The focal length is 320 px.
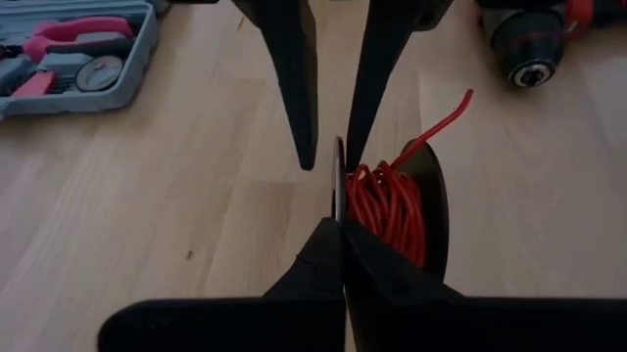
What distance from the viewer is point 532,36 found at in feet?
0.723

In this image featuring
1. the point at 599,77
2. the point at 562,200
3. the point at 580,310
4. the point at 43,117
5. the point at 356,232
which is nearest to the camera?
the point at 580,310

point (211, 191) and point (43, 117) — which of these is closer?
point (211, 191)

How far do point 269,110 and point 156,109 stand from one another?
0.098 metres

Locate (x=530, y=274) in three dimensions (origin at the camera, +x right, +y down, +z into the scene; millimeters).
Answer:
(123, 55, 179)

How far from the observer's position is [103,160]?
0.796 ft

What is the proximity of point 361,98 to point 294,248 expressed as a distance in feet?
0.366

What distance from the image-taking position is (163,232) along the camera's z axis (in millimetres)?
210

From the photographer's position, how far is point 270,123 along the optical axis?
0.249 meters

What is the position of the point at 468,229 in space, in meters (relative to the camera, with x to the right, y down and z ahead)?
(0.094, 0.031, 0.195)

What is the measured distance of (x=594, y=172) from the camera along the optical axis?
0.207 meters

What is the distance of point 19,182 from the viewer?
23.8 cm

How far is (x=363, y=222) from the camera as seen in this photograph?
0.375ft

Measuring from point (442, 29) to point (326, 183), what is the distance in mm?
190

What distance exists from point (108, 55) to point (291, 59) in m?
0.251

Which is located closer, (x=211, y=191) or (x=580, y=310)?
(x=580, y=310)

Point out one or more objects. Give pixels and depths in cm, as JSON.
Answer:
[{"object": "small black spool", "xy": [393, 211], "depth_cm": 11.5}]

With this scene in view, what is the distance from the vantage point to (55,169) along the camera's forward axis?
242 millimetres
